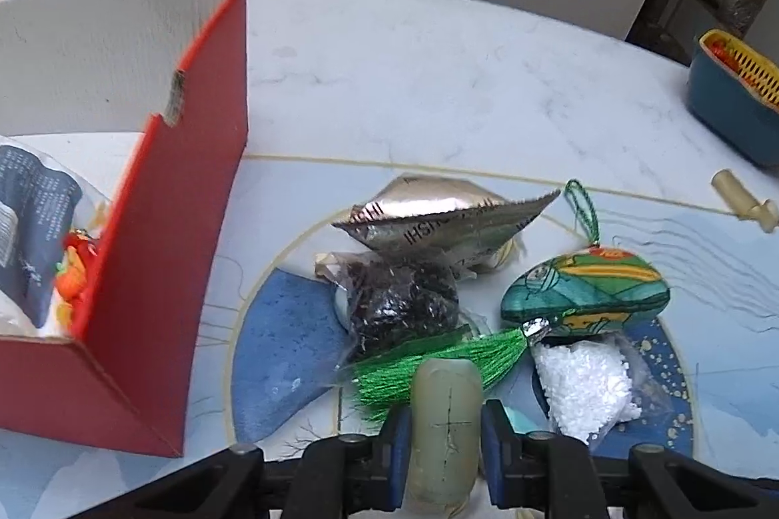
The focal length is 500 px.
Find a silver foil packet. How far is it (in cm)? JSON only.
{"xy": [422, 216], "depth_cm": 20.7}
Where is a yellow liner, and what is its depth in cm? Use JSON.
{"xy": [774, 86], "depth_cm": 47.9}
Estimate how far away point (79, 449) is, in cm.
16.8
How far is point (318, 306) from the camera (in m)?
0.240
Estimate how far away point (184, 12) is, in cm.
21.2
